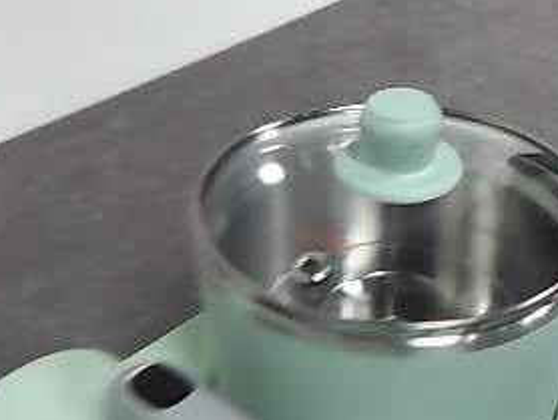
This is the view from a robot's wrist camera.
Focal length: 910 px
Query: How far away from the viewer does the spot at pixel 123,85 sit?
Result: 77.9 cm.
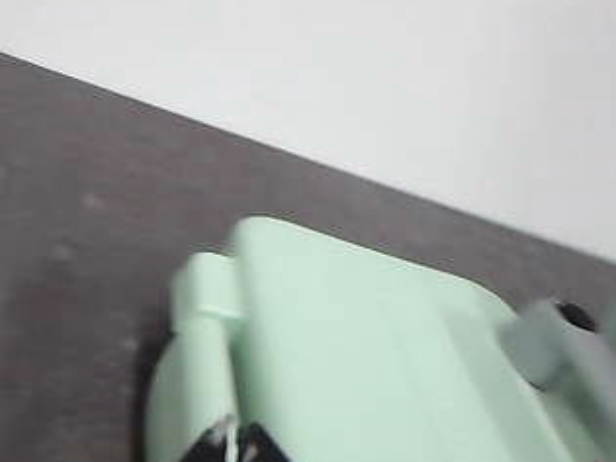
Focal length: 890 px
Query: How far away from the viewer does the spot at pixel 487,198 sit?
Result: 86.2 cm.
